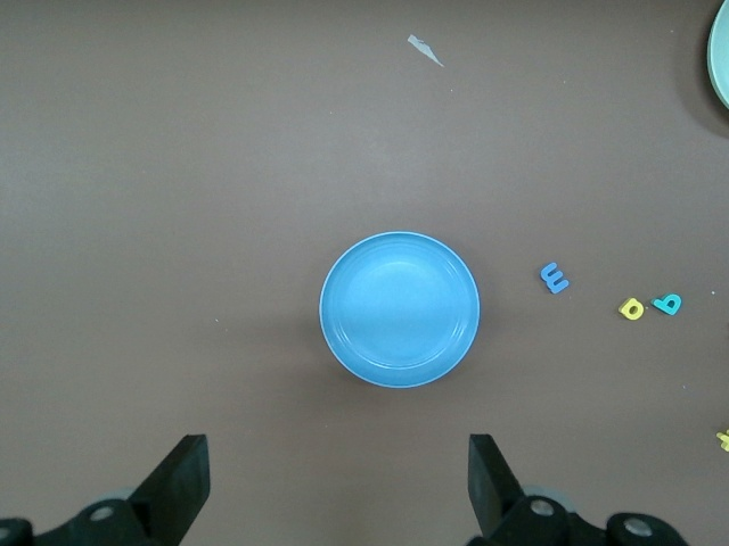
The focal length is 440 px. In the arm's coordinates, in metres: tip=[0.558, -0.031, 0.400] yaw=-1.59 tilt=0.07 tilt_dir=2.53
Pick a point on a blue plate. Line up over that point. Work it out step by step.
Blue plate: at (399, 306)
Where the gripper would land: (372, 281)
Offset right in the picture ≈ 0.034 m
Offset up in the picture ≈ -0.032 m
Picture right, in the arm's axes = (cos(yaw), sin(yaw)) = (cos(-1.59), sin(-1.59)) = (-0.019, -1.000)
Picture up, in the arm's axes = (-sin(yaw), cos(yaw)) = (1.000, -0.019)
Move = offset right × picture right + offset up × picture up = 0.034 × (-0.019, -1.000) + (-0.032) × (1.000, -0.019) = (-0.033, -0.033) m
New position = tip + move = (0.558, -0.031) + (-0.033, -0.033) = (0.525, -0.064) m
Length of the move = √((-0.033)² + (-0.033)²) = 0.047 m
Lined up to begin with (within 0.02 m)? 0.047 ≥ 0.02, so no
